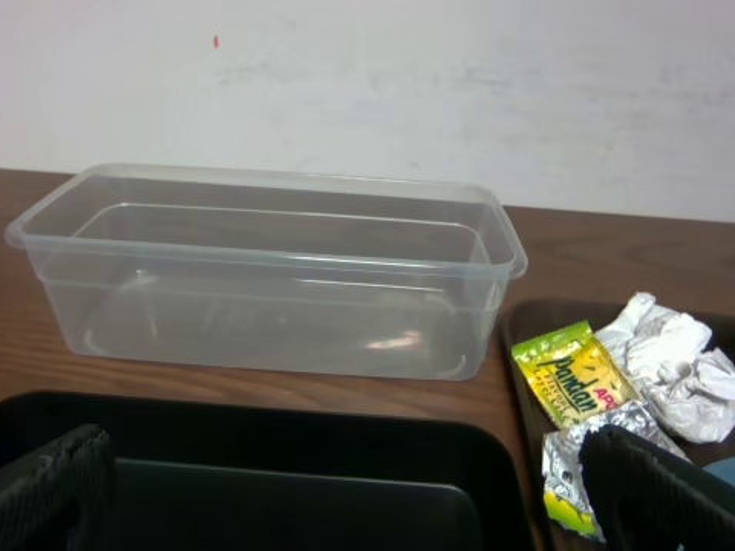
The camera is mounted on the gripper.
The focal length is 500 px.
[request] Tell me the distance between the camera and point x=627, y=351. Roughly is fine.
[reply] about 341 millimeters
[request] Find the depth of point x=452, y=383. Roughly is fine.
[reply] about 346 millimeters
[request] From the camera, how far is point x=582, y=251? Roughly is fine.
[reply] about 522 millimeters
